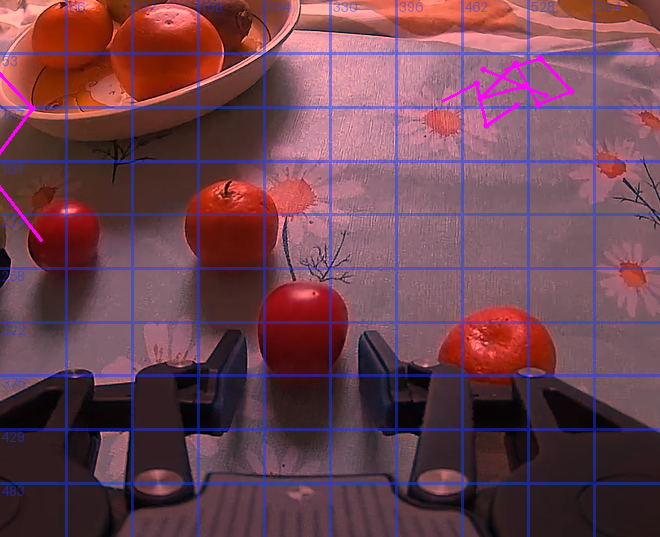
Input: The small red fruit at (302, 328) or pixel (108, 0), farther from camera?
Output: pixel (108, 0)
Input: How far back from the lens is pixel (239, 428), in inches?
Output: 6.2
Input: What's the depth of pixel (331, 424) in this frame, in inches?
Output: 6.3
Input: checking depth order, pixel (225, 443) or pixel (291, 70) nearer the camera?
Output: pixel (225, 443)
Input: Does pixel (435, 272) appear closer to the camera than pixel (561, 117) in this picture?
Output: Yes
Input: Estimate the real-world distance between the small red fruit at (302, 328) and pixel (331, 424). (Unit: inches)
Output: 1.7
